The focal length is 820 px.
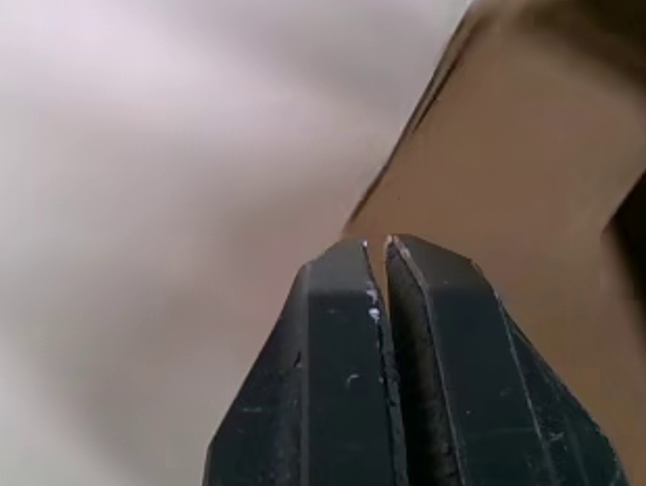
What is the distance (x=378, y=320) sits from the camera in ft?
0.242

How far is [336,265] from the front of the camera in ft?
0.270

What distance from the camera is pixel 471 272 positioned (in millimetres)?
79

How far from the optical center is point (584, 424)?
0.216 ft

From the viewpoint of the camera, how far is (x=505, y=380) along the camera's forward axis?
6.6 cm

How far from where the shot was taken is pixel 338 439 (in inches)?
2.42

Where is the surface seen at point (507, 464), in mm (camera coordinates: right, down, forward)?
(13, 16, 60)

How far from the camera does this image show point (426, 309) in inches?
2.89

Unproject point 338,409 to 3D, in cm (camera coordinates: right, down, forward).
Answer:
(0.1, 1.3, 6.4)

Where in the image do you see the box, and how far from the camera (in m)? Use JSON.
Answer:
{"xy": [615, 138], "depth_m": 0.131}

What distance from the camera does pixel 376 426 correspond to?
6.3 centimetres
